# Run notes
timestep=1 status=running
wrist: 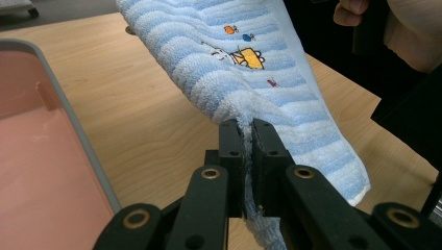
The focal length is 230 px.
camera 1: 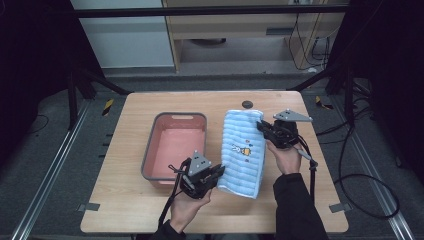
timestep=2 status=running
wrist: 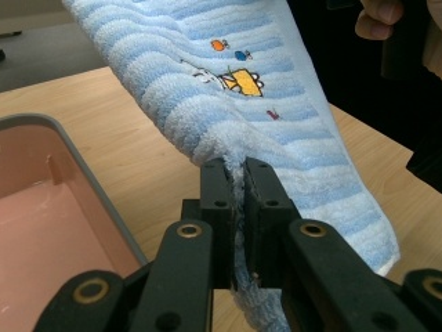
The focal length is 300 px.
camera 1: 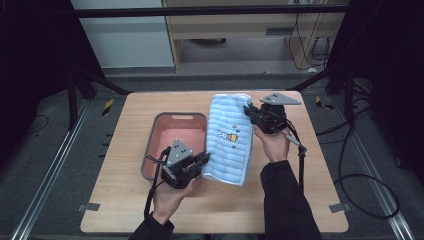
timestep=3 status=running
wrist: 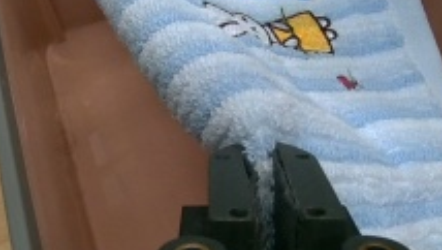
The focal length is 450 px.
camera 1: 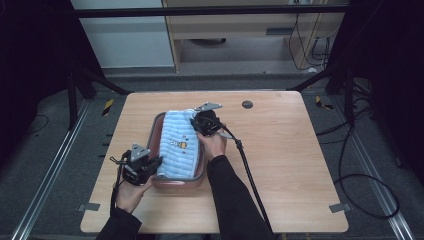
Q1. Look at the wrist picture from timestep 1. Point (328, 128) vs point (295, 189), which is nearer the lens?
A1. Point (295, 189)

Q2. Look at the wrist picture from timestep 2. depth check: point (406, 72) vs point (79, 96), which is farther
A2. Point (79, 96)

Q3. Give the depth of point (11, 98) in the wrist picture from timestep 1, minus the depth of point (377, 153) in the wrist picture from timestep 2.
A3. -19.6 centimeters

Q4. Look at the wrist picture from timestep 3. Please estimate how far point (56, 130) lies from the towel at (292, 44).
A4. Around 12.6 centimeters

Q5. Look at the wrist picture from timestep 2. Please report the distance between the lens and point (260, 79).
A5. Around 18.0 centimeters

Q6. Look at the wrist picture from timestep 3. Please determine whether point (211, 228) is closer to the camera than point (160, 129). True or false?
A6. True

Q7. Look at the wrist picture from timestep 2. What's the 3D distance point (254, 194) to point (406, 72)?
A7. Around 19.6 centimeters

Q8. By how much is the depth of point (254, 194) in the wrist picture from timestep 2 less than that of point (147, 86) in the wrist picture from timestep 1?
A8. 25.1 centimeters

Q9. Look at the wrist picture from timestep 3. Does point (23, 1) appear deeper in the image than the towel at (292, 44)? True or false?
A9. True

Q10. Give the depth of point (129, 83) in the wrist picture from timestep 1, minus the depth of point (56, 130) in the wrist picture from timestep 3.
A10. 10.9 centimeters

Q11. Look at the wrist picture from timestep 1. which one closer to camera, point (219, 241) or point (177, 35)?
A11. Point (219, 241)

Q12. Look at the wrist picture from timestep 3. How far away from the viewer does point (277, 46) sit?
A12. Around 17.5 centimeters

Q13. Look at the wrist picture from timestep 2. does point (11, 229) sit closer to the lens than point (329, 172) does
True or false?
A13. False

